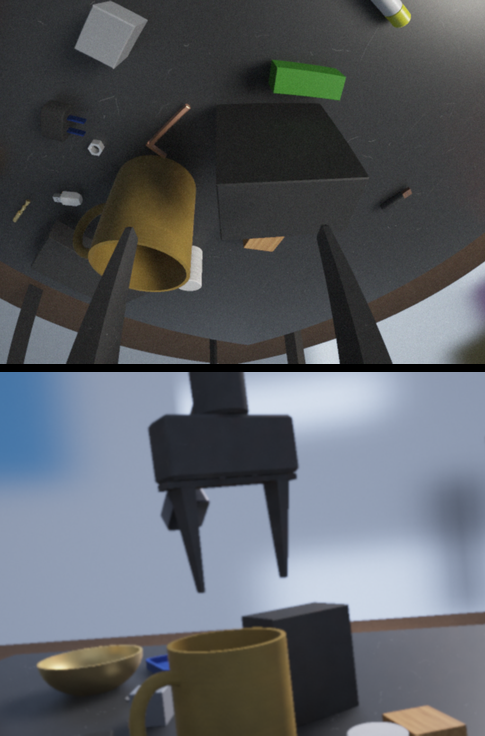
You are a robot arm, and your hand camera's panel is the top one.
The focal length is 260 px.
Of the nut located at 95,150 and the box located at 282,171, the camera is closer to the box.
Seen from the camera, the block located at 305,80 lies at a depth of 16.9cm.
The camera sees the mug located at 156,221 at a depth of 17.7cm.
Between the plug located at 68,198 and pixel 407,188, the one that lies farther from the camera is pixel 407,188.
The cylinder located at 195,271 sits 30.0cm from the camera.
